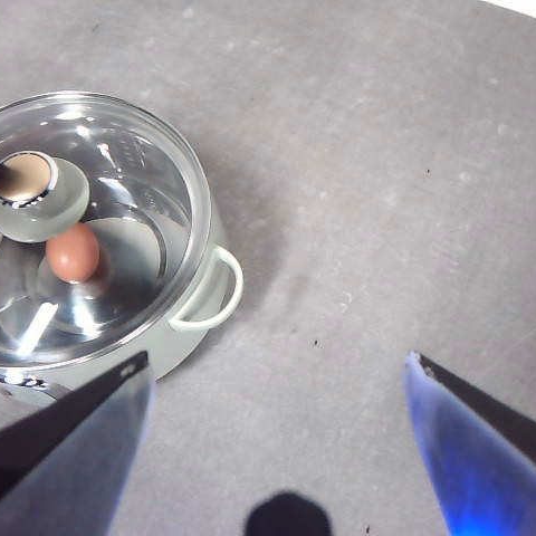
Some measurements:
Is the seated lid closer to the image's left edge than to its right edge? Answer: yes
Is the statement 'the egg seen at (74, 251) is to the left of the gripper, as the camera sees it' false or true? Answer: true
